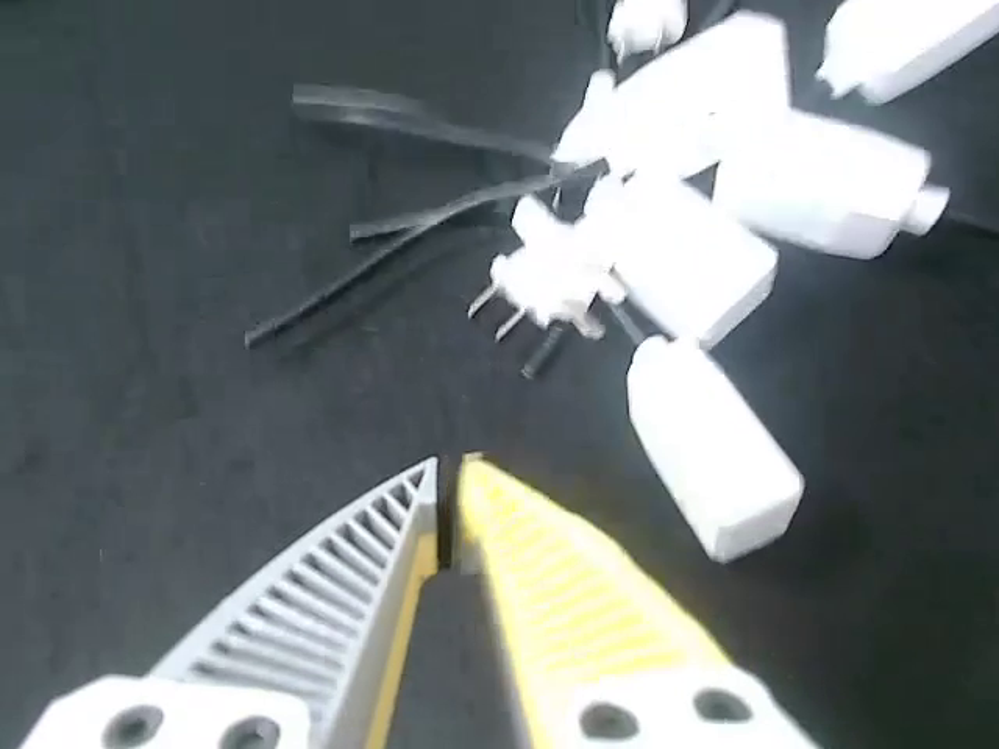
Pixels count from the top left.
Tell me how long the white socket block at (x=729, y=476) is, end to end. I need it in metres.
Approximately 0.056 m.
